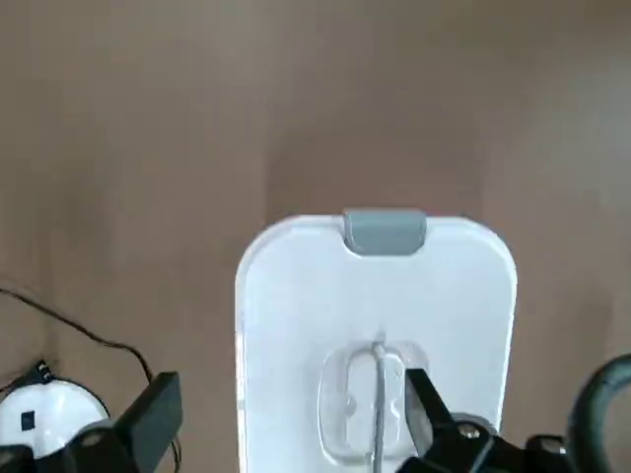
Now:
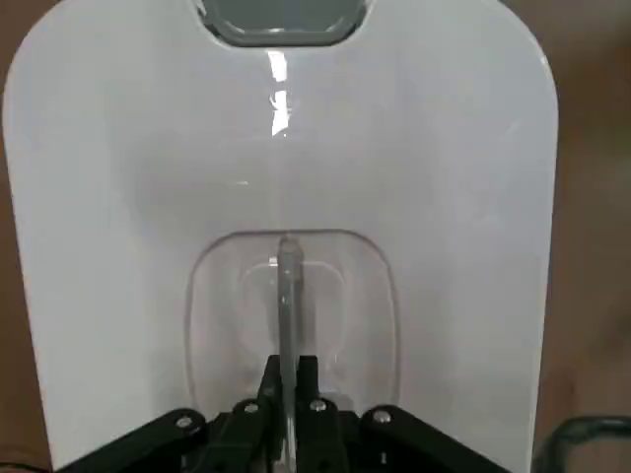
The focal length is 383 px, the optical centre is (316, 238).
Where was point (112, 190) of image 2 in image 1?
out of view
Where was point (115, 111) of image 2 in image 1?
out of view
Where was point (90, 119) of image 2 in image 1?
out of view
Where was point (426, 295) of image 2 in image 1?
out of view
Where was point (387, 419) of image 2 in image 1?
on the gripper
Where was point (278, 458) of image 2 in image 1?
on the gripper
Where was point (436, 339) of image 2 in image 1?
out of view
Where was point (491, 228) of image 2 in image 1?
out of view
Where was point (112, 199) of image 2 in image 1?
out of view
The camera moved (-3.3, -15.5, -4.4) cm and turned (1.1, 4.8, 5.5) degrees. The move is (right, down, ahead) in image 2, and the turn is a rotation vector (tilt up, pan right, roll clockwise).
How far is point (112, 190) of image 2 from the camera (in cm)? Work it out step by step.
In image 1: out of view, so can't triangulate
Depth ~ 15.6 cm
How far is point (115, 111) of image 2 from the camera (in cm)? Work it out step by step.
In image 1: out of view, so can't triangulate
Depth ~ 15.0 cm
